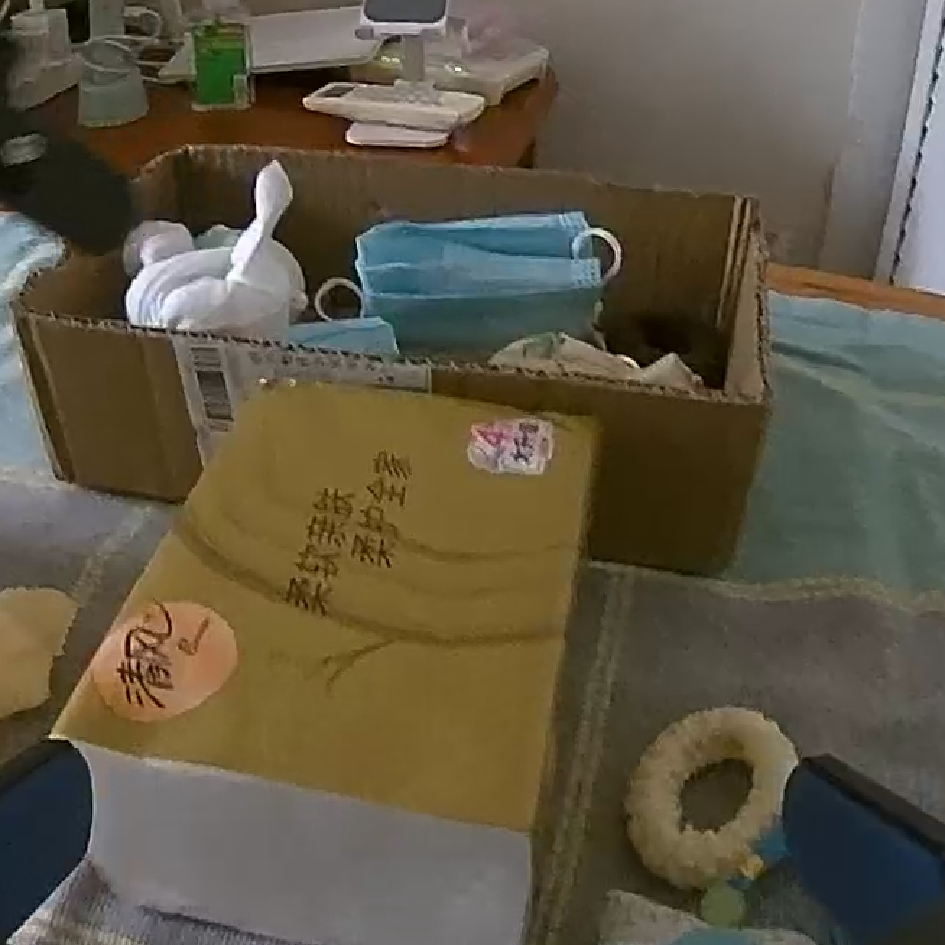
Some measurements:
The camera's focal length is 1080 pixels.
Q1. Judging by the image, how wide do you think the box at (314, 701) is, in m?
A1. 0.092

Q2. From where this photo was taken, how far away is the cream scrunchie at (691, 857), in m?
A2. 0.225

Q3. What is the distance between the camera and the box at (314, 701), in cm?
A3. 20.2

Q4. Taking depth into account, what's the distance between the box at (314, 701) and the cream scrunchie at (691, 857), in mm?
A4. 92

